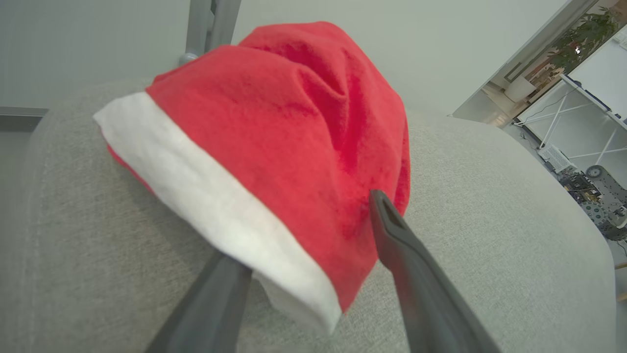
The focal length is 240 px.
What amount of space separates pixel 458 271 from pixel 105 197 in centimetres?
27.3

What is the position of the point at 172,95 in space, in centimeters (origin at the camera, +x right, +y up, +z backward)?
(-5.7, 3.2, -9.6)

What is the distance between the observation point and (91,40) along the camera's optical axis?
14.78 inches

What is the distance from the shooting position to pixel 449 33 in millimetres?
664

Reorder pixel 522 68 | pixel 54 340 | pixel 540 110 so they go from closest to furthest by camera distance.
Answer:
pixel 54 340, pixel 540 110, pixel 522 68

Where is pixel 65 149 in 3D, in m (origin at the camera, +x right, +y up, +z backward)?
(-0.177, 0.019, -0.164)

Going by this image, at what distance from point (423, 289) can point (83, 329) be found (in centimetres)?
15.5

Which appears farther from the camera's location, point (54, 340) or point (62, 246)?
point (62, 246)

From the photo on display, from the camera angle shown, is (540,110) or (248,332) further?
(540,110)

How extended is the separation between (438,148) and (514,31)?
0.759m

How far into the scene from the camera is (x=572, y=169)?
2352mm

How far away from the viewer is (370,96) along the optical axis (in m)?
0.126

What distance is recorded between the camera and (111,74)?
0.428m

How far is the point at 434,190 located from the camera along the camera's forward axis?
274 millimetres

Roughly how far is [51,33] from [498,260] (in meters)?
0.685

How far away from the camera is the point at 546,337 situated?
0.205 m

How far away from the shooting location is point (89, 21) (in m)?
0.355

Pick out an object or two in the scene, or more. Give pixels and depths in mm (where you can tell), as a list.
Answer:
- broad white band (225, 201)
- seat (490, 205): 317 mm
